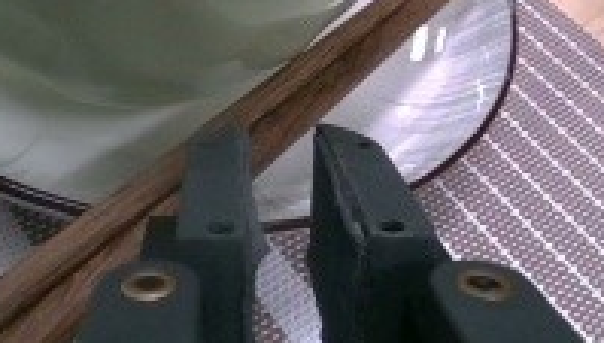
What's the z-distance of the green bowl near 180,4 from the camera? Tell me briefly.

The green bowl near 180,4 appears at a camera distance of 94 millimetres.

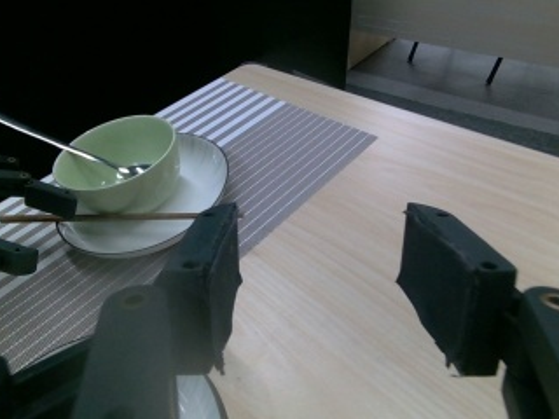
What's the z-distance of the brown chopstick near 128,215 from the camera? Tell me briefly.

The brown chopstick near 128,215 appears at a camera distance of 360 millimetres.

